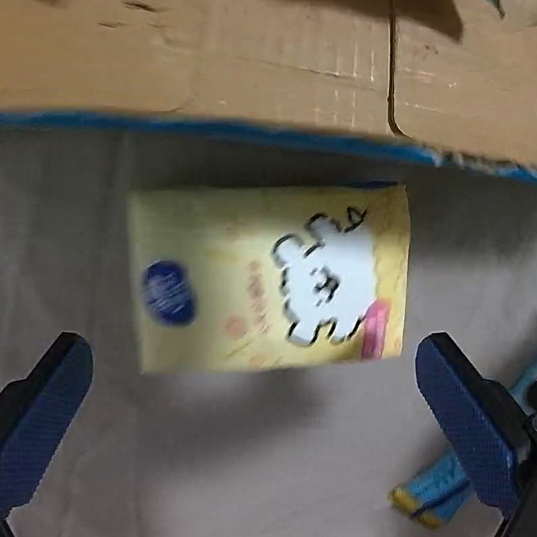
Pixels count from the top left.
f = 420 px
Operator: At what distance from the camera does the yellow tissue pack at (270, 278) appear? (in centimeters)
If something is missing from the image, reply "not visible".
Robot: 12.0 centimetres
